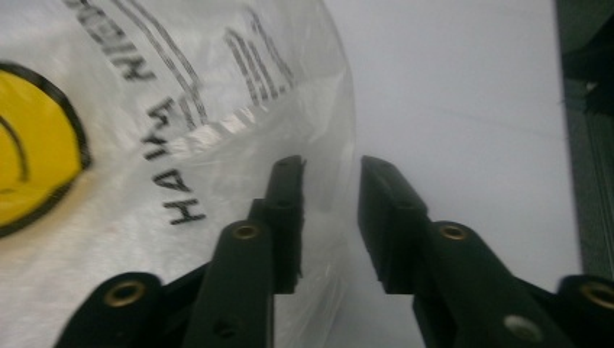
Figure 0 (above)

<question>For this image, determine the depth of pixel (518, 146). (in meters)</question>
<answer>0.167</answer>
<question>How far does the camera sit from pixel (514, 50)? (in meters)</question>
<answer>0.200</answer>
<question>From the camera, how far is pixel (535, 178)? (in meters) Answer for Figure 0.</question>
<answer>0.160</answer>
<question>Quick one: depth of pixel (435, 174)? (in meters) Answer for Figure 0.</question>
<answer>0.156</answer>
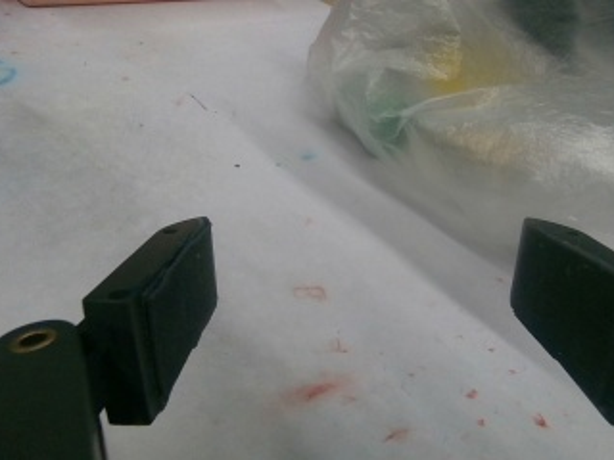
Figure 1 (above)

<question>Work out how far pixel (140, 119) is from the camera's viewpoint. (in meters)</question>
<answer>0.253</answer>
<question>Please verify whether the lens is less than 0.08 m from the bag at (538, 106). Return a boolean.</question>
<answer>false</answer>
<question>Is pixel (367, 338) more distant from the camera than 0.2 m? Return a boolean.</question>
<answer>false</answer>
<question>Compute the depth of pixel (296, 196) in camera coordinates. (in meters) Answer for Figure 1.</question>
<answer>0.225</answer>
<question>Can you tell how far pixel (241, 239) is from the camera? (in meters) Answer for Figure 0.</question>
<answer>0.070</answer>
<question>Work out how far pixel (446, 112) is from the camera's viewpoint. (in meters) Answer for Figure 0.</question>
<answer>0.172</answer>
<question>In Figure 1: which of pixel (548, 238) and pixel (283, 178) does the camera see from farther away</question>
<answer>pixel (283, 178)</answer>
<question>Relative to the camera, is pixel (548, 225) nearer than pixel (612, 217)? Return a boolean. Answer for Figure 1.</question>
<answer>true</answer>
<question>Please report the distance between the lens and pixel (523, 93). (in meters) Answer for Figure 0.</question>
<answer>0.184</answer>
